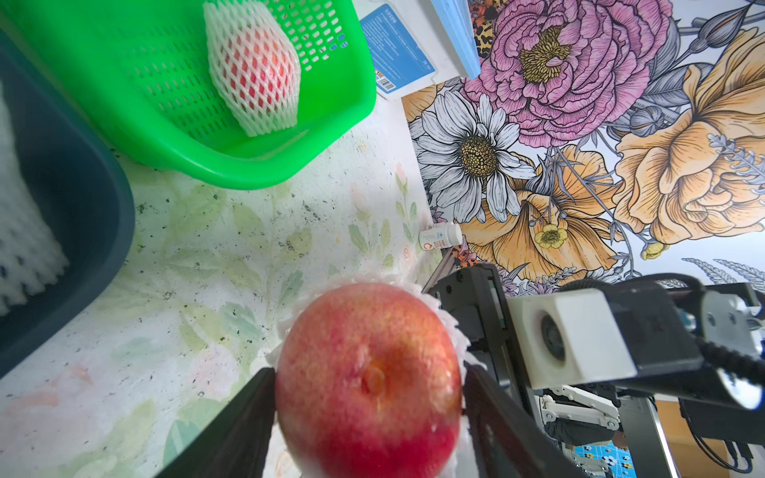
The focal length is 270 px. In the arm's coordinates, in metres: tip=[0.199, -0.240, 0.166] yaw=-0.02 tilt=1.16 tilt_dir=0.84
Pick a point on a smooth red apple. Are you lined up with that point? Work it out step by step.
Smooth red apple: pixel (370, 385)
Going straight down, the gripper lands at: (374, 382)
Offset right in the image: about -0.017 m
Offset up in the image: about 0.003 m
Image right, in the arm's axes = (cos(yaw), sin(yaw)) = (cos(-0.02), sin(-0.02)) = (1.000, -0.020)
Image up, in the arm's axes = (-sin(yaw), cos(yaw)) = (0.020, 1.000)
Move = offset right * image right + offset up * image up = -0.017 * (1.000, -0.020) + 0.003 * (0.020, 1.000) = (-0.017, 0.003) m
New position = tip + move = (0.199, -0.240) + (-0.017, 0.003) = (0.182, -0.237) m
Length of the move = sqrt((-0.017)^2 + 0.003^2) = 0.017 m
Lined up (within 0.02 m)? 0.017 < 0.02, so yes
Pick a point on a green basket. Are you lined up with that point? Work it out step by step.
Green basket: pixel (184, 135)
Going straight down, the gripper lands at: (374, 382)
Offset right in the image: about -0.050 m
Offset up in the image: about 0.094 m
Image right, in the arm's axes = (cos(yaw), sin(yaw)) = (cos(-0.02), sin(-0.02)) = (1.000, -0.020)
Image up, in the arm's axes = (-sin(yaw), cos(yaw)) = (0.020, 1.000)
Move = offset right * image right + offset up * image up = -0.050 * (1.000, -0.020) + 0.094 * (0.020, 1.000) = (-0.048, 0.095) m
New position = tip + move = (0.199, -0.240) + (-0.048, 0.095) = (0.151, -0.145) m
Length of the move = sqrt((-0.048)^2 + 0.095^2) = 0.106 m
Lined up (within 0.02 m)? 0.106 >= 0.02, so no
